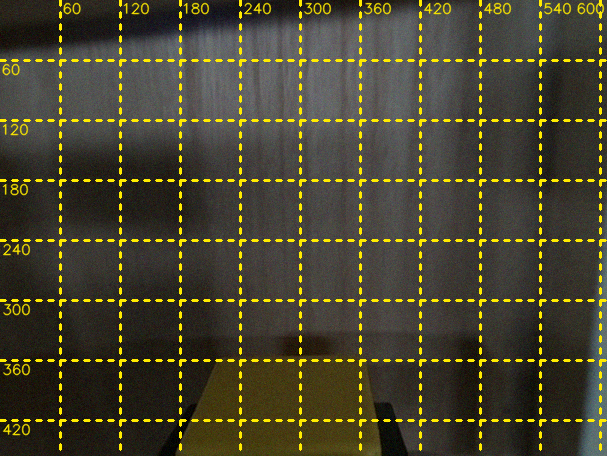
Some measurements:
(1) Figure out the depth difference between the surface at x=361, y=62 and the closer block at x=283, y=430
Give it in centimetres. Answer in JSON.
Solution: {"value_cm": 3.8}
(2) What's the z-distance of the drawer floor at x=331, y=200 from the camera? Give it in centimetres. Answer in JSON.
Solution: {"value_cm": 16.5}
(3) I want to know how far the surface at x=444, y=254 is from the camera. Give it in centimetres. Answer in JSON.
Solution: {"value_cm": 16.4}
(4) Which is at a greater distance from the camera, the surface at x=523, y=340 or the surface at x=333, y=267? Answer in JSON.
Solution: {"value": "surface at x=333, y=267"}
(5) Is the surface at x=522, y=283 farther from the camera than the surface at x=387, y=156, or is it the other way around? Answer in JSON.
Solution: {"value": "surface at x=387, y=156"}
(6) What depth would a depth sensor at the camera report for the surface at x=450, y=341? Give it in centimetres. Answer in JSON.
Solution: {"value_cm": 17.3}
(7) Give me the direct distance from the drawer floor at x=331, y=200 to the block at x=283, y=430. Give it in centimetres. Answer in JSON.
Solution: {"value_cm": 7.9}
